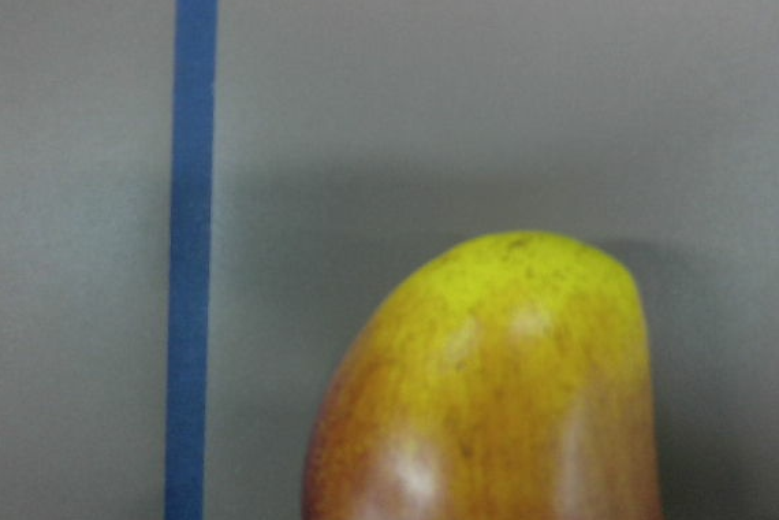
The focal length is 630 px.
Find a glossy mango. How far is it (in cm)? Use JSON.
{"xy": [481, 482], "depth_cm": 8.6}
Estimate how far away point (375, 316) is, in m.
0.106
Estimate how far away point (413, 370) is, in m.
0.092
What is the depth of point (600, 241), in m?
0.136
